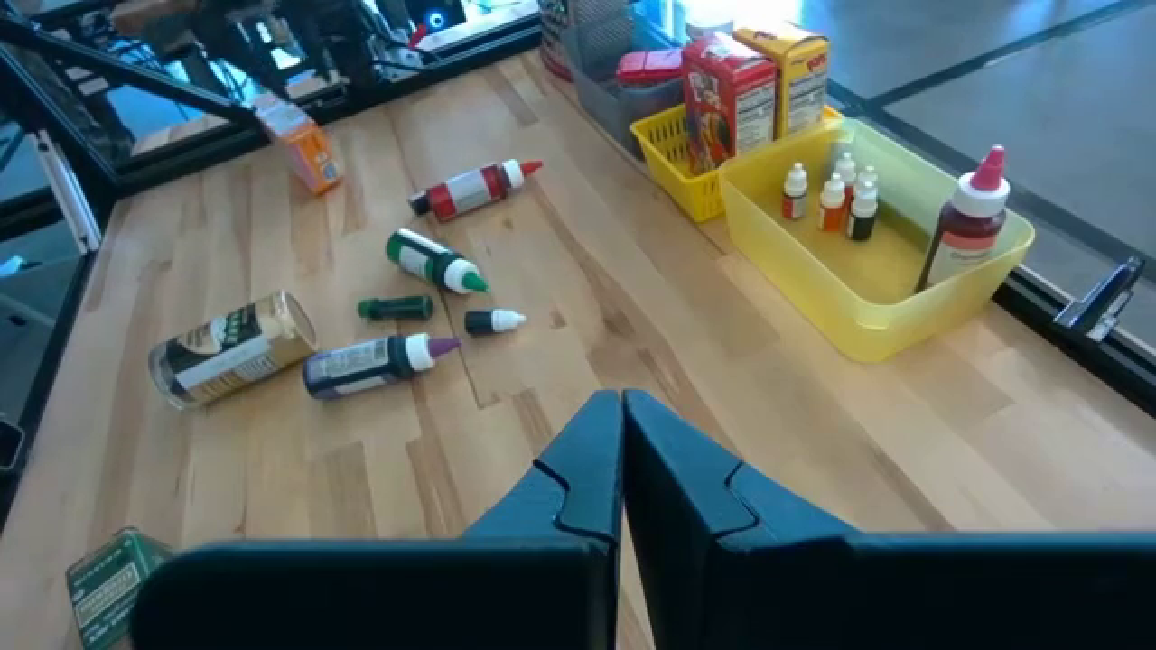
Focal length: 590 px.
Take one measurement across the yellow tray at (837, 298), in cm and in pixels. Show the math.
True span: about 19.0 cm
Edges: (786, 139), (966, 319)
Span in pixels = sqrt((966 - 786)^2 + (319 - 139)^2) = 255 px
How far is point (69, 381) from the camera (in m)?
0.53
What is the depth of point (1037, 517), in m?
0.31
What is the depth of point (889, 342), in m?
0.37
